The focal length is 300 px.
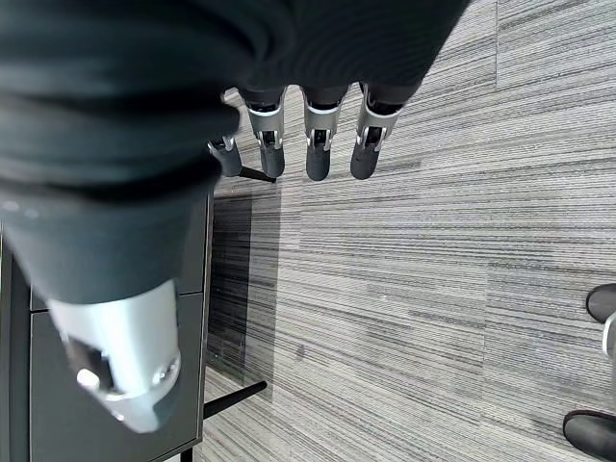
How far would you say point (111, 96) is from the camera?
0.040 meters

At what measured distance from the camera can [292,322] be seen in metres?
0.869

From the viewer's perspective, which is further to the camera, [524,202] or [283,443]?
[283,443]

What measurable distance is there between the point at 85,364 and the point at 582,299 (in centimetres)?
61.6

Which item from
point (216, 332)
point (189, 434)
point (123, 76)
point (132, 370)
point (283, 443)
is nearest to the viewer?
point (123, 76)

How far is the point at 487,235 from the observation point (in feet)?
1.779

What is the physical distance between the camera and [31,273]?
57mm

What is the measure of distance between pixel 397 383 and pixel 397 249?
285 millimetres

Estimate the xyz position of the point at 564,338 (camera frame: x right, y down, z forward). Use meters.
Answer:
(0.416, 0.143, 0.466)

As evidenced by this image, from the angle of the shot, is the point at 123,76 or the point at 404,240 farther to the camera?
the point at 404,240

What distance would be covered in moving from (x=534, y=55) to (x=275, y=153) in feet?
1.944

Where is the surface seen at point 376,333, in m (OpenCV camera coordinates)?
(0.187, 0.198, 0.685)

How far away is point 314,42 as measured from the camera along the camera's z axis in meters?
0.062

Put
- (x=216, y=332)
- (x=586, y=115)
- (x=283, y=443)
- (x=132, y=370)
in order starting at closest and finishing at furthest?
(x=132, y=370) → (x=586, y=115) → (x=283, y=443) → (x=216, y=332)

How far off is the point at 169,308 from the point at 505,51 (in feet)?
2.308

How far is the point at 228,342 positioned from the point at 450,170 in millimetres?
882

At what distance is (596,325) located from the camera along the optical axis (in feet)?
1.444

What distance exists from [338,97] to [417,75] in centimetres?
5.1

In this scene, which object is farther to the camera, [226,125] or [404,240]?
[404,240]

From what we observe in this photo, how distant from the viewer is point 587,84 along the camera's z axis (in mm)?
454

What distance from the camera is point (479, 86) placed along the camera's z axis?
0.556 m

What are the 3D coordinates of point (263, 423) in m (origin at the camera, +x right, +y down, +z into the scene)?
(-0.094, 0.548, 0.940)

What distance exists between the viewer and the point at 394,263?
2.167ft
